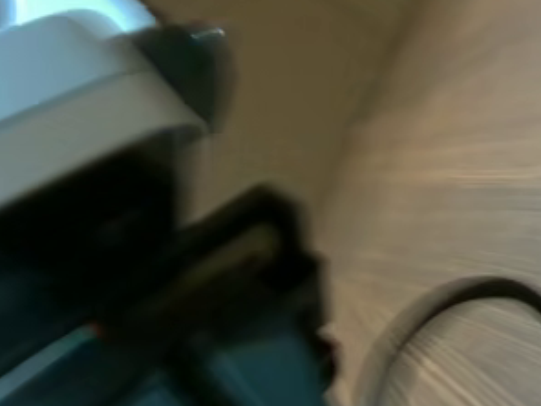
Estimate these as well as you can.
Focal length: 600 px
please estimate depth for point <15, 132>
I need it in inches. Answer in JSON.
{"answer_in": 3}

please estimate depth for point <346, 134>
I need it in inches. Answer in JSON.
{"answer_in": 36}

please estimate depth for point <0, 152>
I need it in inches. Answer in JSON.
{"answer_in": 3}

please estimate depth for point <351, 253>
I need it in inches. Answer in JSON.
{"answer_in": 26}

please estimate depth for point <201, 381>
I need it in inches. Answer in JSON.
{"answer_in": 5}

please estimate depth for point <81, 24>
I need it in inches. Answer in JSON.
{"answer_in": 3}

